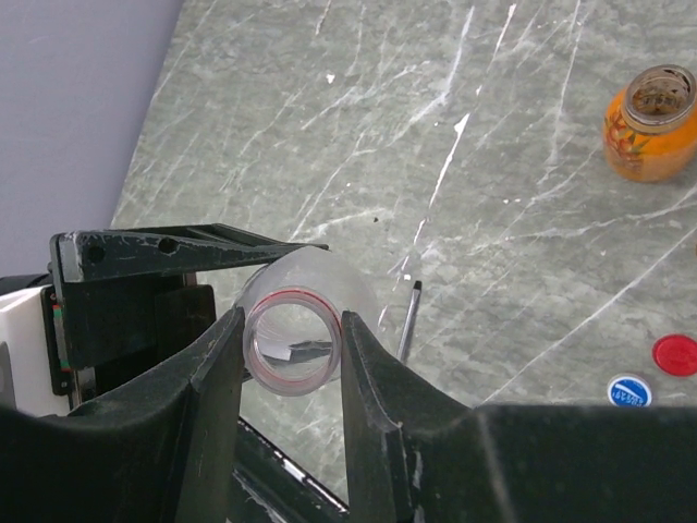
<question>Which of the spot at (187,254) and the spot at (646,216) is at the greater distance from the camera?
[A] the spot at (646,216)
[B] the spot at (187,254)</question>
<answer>A</answer>
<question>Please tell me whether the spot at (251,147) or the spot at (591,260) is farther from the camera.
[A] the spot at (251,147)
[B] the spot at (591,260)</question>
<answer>A</answer>
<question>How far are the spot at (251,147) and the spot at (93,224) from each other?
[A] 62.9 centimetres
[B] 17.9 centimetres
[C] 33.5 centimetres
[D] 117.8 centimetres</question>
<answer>C</answer>
